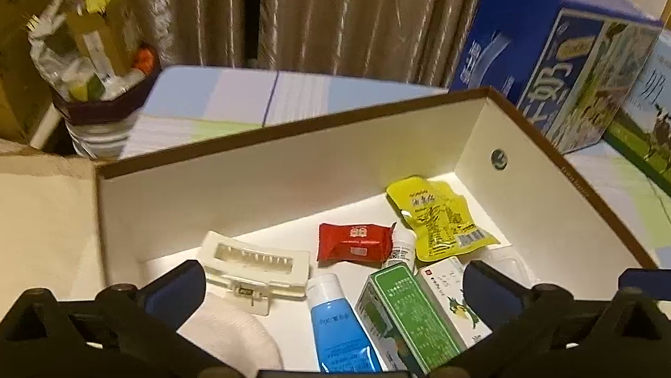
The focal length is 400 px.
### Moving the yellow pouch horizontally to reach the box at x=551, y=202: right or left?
right

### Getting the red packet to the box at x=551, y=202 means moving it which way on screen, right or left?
right

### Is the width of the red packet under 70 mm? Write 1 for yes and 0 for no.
1

